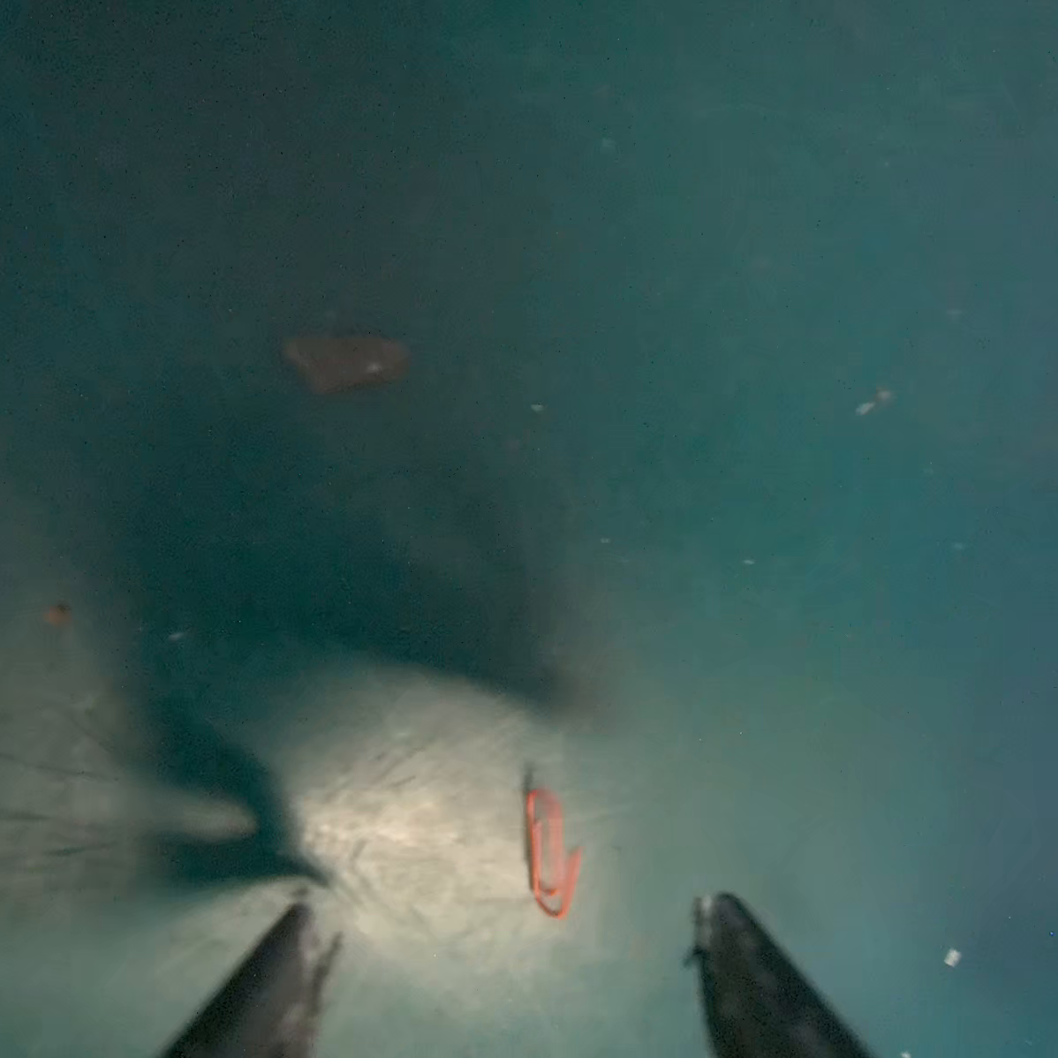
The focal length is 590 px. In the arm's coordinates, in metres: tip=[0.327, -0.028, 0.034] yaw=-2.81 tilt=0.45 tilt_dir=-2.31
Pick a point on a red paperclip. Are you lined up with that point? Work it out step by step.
Red paperclip: pixel (555, 872)
Spot straight below the gripper: (466, 824)
Offset right in the picture ≈ 0.019 m
Offset up in the picture ≈ -0.017 m
Picture right, in the arm's axes = (cos(yaw), sin(yaw)) = (cos(-2.81), sin(-2.81)) = (-0.946, -0.326)
Picture up, in the arm's axes = (-sin(yaw), cos(yaw)) = (0.326, -0.946)
Move = offset right * picture right + offset up * picture up = 0.019 * (-0.946, -0.326) + (-0.017) * (0.326, -0.946) = (-0.024, 0.010) m
Target = tip + move = (0.327, -0.028) + (-0.024, 0.010) = (0.303, -0.018) m
Distance to move = sqrt((-0.024)^2 + 0.010^2) = 0.026 m
Lined up (within 0.02 m)? 0.026 >= 0.02, so no
